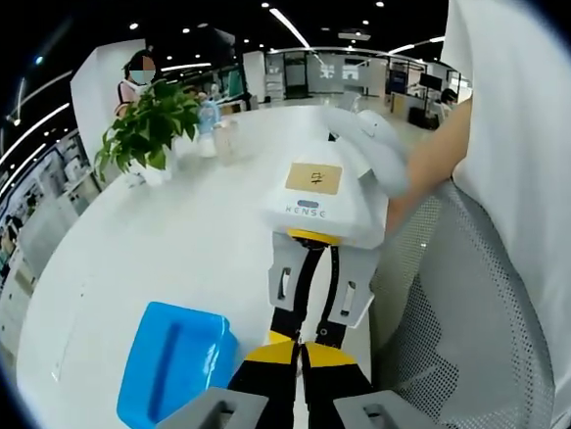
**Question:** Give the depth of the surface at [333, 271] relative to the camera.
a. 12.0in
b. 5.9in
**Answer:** b.

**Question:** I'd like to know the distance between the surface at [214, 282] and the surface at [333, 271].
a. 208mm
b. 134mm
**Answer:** a.

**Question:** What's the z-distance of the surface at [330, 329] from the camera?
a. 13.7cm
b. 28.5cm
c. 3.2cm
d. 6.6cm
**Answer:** a.

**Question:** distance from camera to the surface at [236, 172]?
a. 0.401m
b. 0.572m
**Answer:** b.

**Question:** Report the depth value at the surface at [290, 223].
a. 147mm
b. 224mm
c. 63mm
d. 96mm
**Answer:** d.

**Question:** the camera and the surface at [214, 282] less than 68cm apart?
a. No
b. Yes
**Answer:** b.

